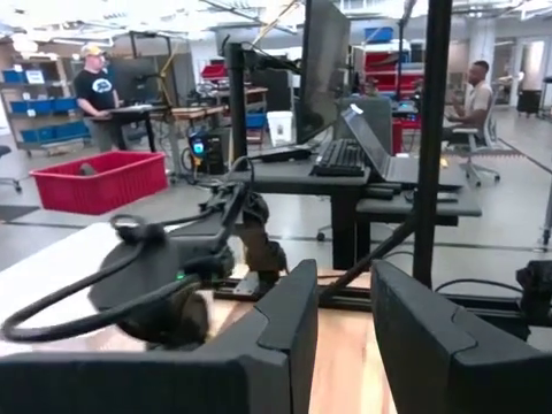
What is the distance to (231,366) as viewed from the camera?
35 millimetres

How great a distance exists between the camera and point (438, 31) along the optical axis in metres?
0.621

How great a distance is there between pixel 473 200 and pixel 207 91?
16.336 feet

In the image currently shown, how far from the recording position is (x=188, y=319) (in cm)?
33.0

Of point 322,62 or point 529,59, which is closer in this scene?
point 322,62

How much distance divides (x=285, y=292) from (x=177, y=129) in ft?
16.755

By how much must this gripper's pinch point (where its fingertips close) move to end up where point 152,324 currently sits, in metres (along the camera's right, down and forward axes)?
(-0.118, 0.074, 0.197)

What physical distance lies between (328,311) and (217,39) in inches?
204.25

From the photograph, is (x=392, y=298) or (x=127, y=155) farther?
(x=127, y=155)

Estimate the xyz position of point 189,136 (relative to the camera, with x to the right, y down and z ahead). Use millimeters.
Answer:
(-1036, -854, 4624)

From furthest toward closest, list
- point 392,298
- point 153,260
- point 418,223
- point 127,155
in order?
point 127,155, point 418,223, point 153,260, point 392,298

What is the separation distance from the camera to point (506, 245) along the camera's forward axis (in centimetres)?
259.9

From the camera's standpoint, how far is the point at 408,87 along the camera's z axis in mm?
5136

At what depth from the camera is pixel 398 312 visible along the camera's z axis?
0.253 ft

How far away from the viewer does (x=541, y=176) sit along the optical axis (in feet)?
13.410

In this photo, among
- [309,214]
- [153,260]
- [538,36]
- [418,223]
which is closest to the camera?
[153,260]

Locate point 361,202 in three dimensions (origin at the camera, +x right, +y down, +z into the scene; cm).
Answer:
(26.2, -1.2, 111.4)

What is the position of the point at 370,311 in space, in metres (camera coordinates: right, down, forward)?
(0.220, 0.241, 0.842)

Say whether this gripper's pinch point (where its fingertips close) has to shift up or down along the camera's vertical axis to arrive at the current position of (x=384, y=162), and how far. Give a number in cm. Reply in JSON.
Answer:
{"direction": "up", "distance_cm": 18.2}

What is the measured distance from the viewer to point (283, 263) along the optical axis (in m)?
0.888

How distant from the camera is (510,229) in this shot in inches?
111.90

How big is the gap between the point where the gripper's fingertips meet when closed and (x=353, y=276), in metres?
0.754

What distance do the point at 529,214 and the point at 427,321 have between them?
378.1 centimetres

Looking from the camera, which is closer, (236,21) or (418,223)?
(418,223)

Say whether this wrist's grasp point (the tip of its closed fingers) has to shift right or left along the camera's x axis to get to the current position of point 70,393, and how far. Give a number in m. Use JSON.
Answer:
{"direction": "left", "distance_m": 0.040}

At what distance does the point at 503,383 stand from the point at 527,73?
6.136 m

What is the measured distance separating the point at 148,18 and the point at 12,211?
3.031 m
